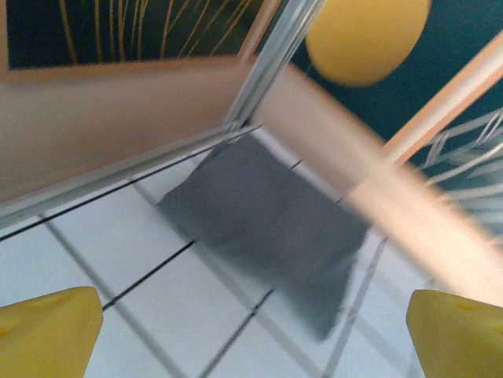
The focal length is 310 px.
Is the gripper currently to the right of the grey cloth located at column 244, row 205, so that it must move left? Write 1 for yes and 0 for no. 1
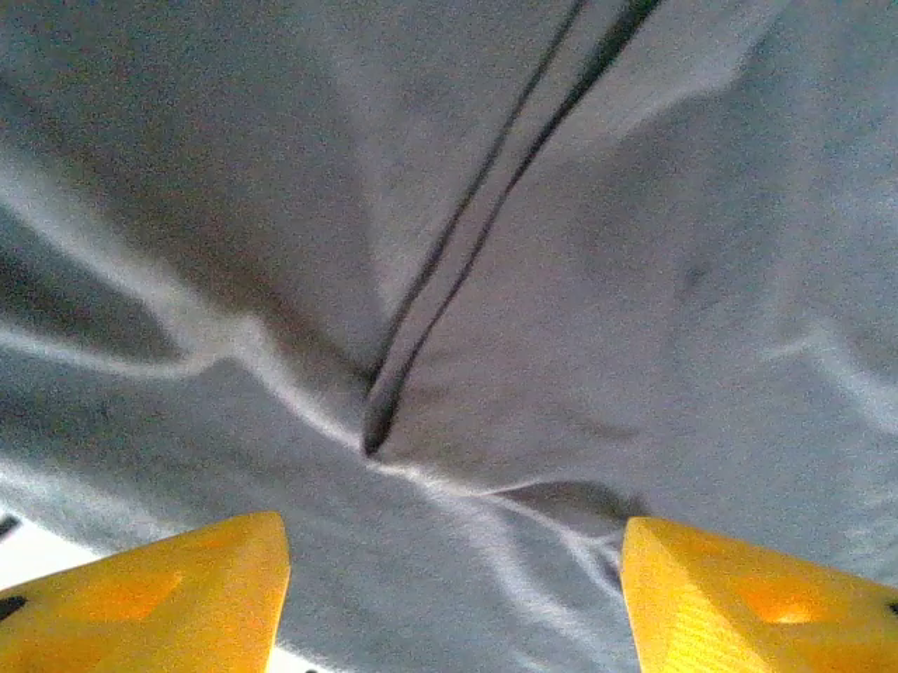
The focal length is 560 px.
Is the gripper currently to the right of the grey cloth located at column 547, row 262, so that it must move left? Write 1 for yes and 0 for no. 0
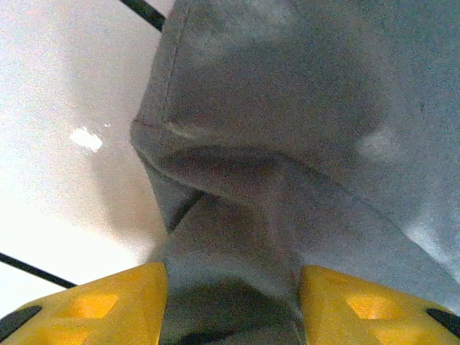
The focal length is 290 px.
Is the gripper currently to the right of the grey cloth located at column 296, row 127, so that it must move left? Write 1 for yes and 0 for no. 0
